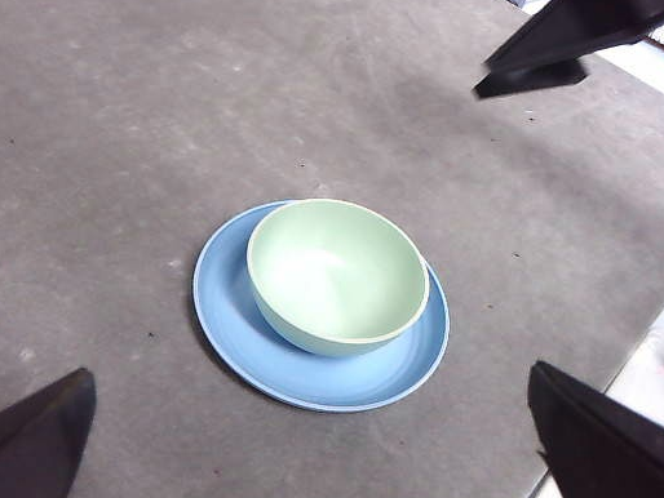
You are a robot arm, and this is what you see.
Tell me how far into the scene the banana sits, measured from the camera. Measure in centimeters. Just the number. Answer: not visible
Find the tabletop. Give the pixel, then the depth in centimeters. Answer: x=87, y=189, 50.0 cm
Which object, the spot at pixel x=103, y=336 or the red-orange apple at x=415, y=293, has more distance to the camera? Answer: not in frame
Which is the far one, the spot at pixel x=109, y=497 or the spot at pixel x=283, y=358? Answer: spot at pixel x=283, y=358
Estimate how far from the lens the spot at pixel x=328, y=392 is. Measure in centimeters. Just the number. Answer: 41.3
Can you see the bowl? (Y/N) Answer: Y
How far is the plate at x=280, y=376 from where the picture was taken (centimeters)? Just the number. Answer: 41.4
